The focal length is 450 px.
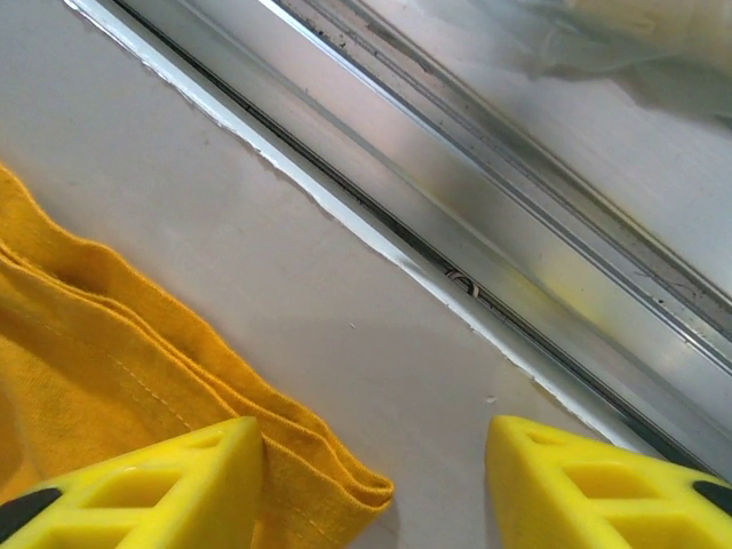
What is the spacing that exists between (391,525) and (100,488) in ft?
0.231

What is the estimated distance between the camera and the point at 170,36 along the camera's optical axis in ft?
0.291

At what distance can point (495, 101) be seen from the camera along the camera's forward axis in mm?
78

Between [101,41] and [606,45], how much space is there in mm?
94

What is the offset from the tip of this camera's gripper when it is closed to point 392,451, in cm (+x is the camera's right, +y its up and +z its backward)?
(0.5, -0.6, -1.0)

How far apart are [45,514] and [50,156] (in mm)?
77

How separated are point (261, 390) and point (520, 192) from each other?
69 millimetres

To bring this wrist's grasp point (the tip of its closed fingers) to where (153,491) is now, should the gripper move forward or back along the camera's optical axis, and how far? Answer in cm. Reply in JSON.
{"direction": "back", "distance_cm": 2.1}

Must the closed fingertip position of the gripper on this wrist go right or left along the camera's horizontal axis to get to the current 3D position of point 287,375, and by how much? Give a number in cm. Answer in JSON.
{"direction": "left", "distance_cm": 2.0}

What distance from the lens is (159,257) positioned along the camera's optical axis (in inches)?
4.00

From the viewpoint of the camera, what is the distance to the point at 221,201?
0.094m

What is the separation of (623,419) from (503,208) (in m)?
0.051

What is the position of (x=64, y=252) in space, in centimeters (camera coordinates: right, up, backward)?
(-6.7, 0.5, -9.9)

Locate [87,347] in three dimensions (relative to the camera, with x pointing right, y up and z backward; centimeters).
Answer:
(-6.5, -1.7, -10.3)

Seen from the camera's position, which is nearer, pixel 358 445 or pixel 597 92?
pixel 597 92

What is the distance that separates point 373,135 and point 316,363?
50mm

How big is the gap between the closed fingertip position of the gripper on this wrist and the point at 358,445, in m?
0.013

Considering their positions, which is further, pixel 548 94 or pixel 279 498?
pixel 279 498

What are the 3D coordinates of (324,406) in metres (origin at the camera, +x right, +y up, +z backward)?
(-0.010, -0.031, -0.104)

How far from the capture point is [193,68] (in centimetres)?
9.1

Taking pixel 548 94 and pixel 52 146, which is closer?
pixel 548 94

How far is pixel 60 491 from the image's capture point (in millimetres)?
64

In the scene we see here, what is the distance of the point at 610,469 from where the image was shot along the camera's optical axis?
7.0 cm

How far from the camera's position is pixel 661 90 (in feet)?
0.232

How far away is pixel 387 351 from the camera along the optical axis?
3.79 inches
